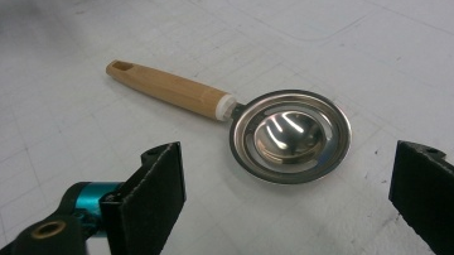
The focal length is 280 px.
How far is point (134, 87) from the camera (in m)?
0.210
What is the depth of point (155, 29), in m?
0.276
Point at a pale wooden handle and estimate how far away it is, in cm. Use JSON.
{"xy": [194, 96], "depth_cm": 18.3}
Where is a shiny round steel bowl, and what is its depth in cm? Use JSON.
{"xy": [290, 130], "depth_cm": 17.5}
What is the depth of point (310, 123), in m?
0.175
